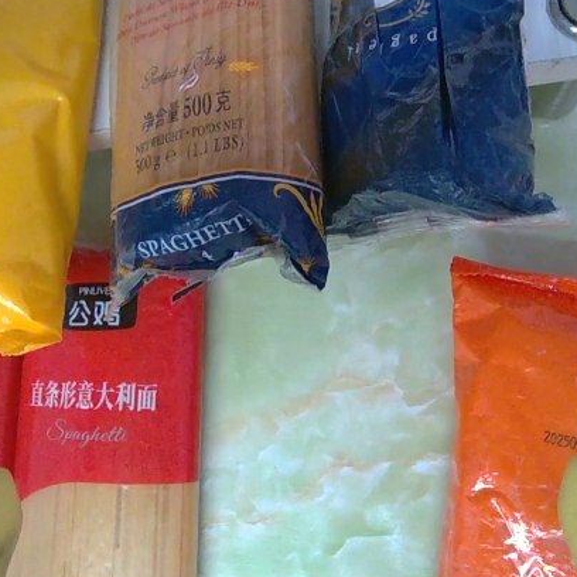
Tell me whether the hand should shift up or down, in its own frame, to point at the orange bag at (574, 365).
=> down
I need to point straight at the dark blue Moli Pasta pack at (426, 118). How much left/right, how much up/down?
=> right: 39 mm, up: 48 mm
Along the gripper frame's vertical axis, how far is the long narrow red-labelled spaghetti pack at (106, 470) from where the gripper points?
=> down: 99 mm
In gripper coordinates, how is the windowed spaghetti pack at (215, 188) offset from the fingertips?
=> left: 21 mm, up: 26 mm, forward: 91 mm
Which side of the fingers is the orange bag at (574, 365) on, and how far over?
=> right: 99 mm
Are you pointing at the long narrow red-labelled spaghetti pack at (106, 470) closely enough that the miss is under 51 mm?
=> no
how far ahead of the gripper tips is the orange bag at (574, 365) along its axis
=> 87 mm
